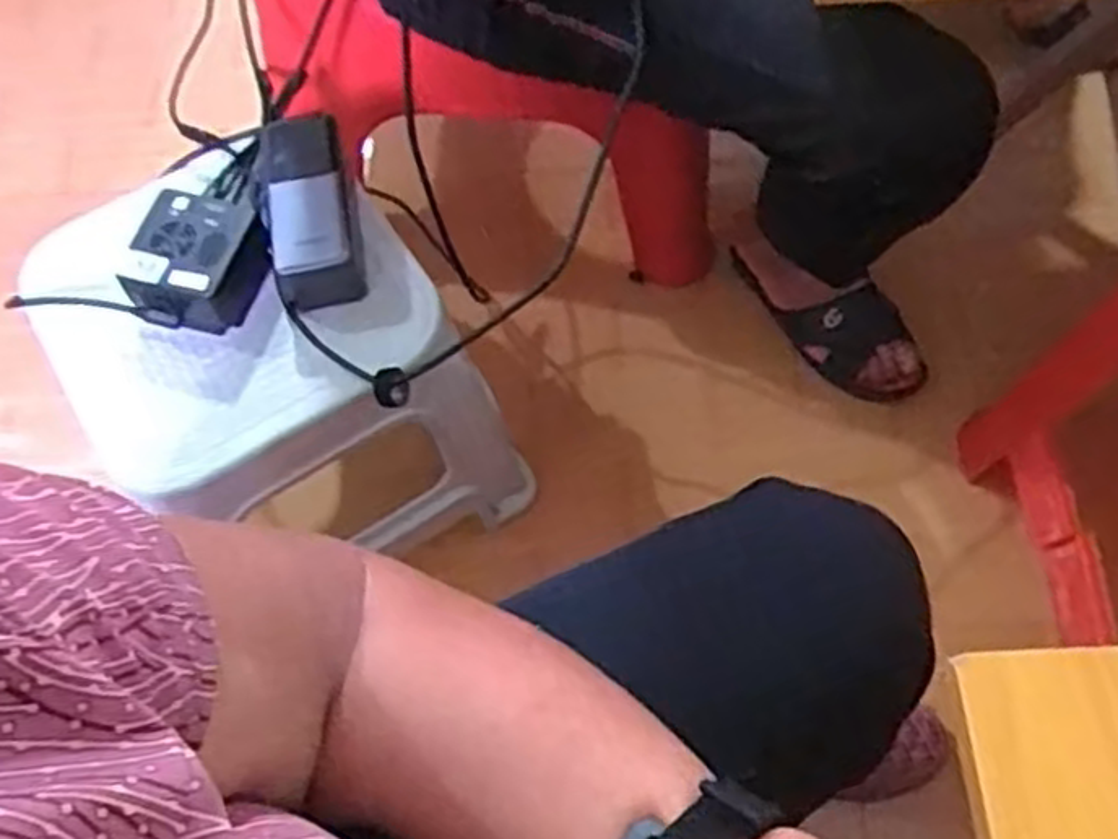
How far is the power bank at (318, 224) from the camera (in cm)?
72.4
